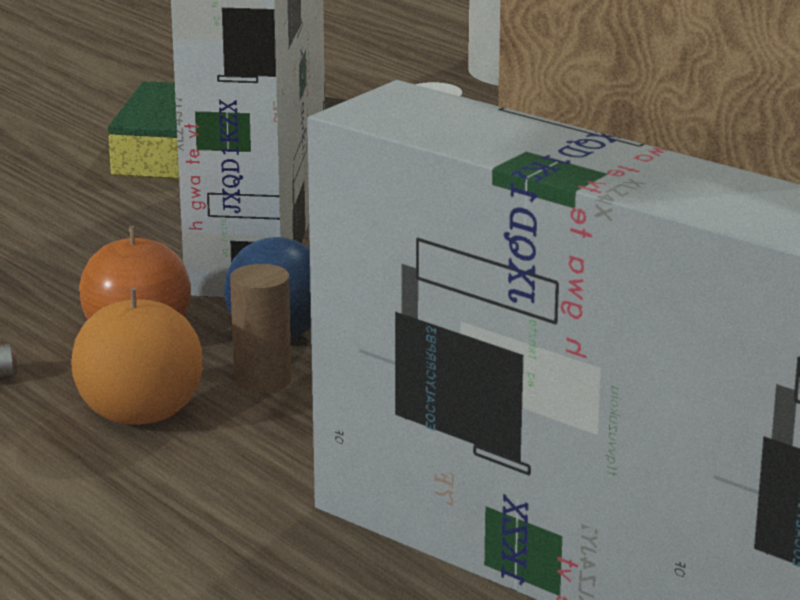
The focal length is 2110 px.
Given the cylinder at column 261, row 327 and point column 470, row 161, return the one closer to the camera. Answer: Point column 470, row 161.
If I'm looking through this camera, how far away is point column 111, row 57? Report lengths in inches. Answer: 62.9 in.
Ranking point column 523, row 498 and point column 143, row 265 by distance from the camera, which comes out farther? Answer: Point column 143, row 265.
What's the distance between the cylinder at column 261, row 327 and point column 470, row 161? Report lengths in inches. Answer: 10.0 in.
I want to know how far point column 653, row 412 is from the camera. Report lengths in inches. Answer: 33.3 in.
